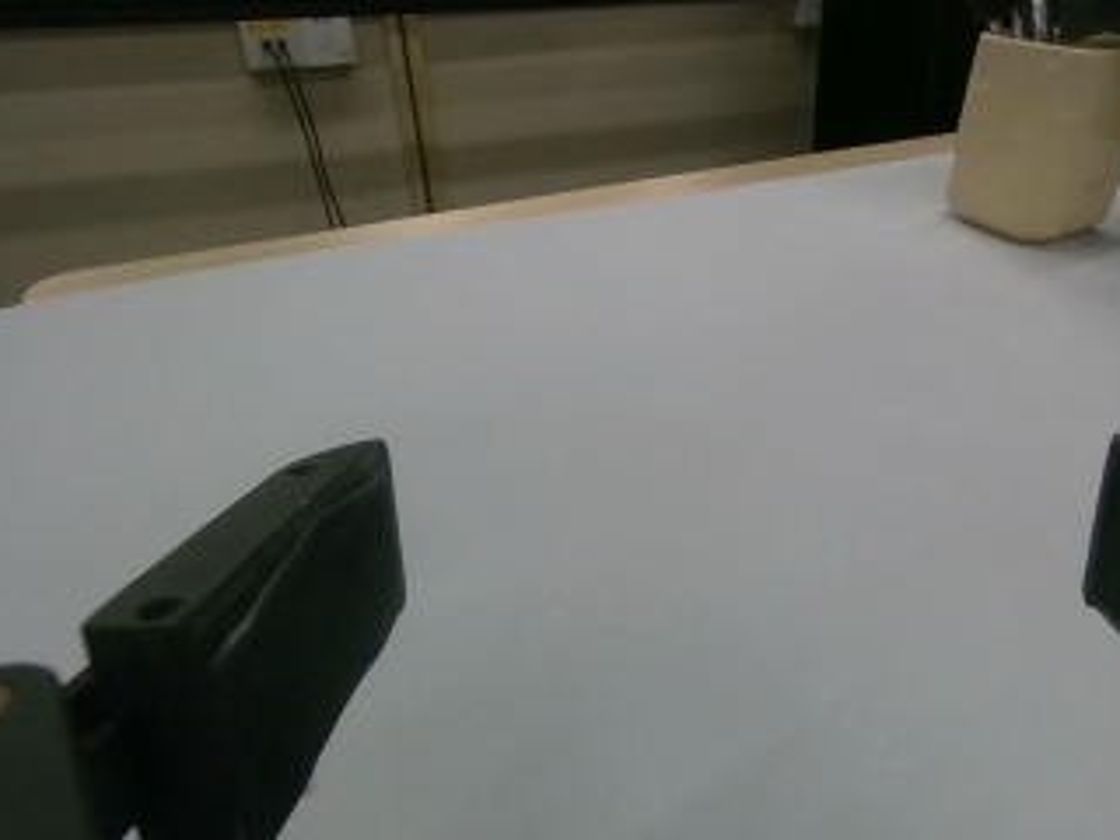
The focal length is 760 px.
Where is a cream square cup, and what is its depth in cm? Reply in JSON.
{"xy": [1058, 96], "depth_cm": 41.0}
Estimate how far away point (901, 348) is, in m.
0.353
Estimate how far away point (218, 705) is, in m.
0.061
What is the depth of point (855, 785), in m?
0.181
